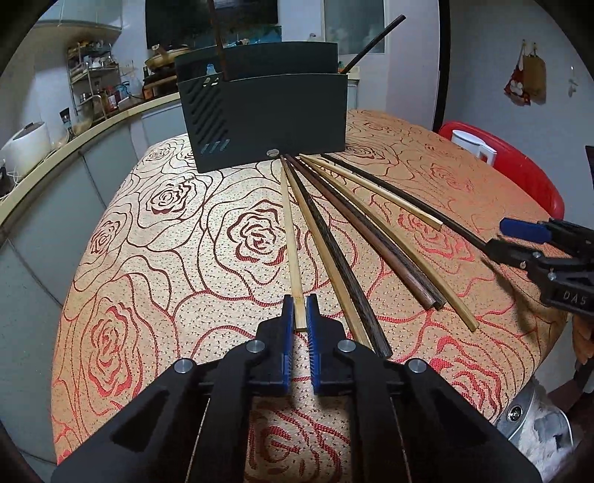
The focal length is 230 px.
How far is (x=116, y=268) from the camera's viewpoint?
156mm

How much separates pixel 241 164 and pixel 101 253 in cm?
20.5

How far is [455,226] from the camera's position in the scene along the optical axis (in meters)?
0.175

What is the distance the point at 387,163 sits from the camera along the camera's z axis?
273mm

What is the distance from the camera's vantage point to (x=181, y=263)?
0.159 m

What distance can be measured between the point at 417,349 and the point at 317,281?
0.075m

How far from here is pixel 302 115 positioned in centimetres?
25.3

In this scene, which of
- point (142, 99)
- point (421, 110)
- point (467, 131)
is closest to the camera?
point (467, 131)

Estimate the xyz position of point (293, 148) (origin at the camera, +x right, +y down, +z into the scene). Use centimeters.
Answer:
(-0.3, -13.0, 28.4)

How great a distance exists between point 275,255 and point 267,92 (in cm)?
19.6

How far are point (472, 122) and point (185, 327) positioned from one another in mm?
2398

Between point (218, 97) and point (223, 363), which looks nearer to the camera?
point (223, 363)

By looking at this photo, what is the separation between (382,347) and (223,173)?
25.4 cm

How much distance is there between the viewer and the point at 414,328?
115 mm

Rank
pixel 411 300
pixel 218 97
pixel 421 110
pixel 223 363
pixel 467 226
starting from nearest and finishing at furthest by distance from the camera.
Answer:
pixel 223 363
pixel 411 300
pixel 467 226
pixel 218 97
pixel 421 110

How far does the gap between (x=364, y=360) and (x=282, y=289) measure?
0.078m

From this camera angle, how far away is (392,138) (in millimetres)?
363

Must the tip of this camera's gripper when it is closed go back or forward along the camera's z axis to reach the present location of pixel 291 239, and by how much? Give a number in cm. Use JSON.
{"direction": "forward", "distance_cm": 4.3}

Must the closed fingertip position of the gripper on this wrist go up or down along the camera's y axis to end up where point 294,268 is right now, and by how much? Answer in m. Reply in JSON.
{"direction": "up", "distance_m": 0.021}

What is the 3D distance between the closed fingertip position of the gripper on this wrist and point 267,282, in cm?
2.7

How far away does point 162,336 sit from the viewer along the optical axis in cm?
11.6

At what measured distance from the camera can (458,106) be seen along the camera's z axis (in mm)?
1446

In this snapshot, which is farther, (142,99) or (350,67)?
(142,99)

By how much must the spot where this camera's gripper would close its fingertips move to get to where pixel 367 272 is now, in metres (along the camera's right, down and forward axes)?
(0.048, -0.017, 0.017)

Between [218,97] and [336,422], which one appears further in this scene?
[218,97]

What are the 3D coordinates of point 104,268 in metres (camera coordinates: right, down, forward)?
(-0.178, 0.020, 0.157)

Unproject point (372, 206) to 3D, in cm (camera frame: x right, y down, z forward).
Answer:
(7.1, -3.7, 20.2)
